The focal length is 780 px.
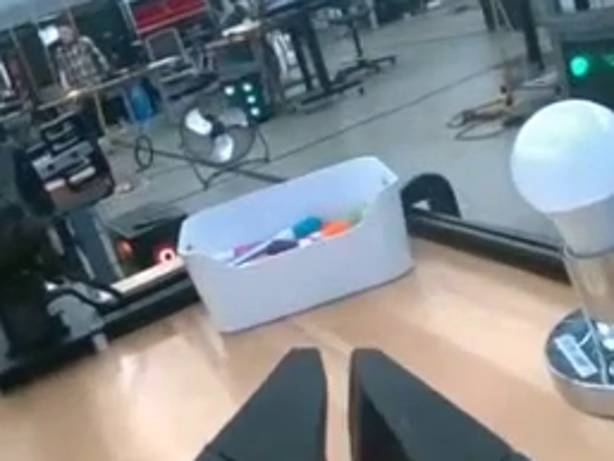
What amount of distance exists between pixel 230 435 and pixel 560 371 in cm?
37.7

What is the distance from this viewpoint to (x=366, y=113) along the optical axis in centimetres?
451.6

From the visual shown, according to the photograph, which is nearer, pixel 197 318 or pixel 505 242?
pixel 505 242

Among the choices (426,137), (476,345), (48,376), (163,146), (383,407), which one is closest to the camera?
(383,407)

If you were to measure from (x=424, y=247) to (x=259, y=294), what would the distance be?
0.164 meters

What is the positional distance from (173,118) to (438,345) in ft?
13.891

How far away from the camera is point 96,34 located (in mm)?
4403

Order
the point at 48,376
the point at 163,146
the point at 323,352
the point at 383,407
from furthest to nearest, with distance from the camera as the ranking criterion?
the point at 163,146 → the point at 48,376 → the point at 323,352 → the point at 383,407

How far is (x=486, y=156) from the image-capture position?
3.492 metres

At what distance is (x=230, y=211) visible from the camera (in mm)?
758

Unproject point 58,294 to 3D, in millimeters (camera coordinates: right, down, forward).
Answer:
(-237, 61, 729)

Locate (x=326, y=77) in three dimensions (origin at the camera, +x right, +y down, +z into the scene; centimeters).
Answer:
(11.1, -93.7, 487.3)

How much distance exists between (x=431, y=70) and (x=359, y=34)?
1.647 ft

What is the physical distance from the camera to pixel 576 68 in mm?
3546

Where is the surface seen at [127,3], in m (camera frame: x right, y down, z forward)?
(-1.018, -1.281, 4.433)

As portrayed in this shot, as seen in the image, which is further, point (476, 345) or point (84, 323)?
point (84, 323)

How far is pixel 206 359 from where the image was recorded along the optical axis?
0.622 metres

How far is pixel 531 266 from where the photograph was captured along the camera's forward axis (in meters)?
0.598

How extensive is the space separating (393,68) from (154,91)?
1.492m

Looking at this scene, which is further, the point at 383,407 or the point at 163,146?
the point at 163,146

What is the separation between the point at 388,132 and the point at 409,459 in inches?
171.14

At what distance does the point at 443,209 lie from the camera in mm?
779

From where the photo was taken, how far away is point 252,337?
2.077 feet
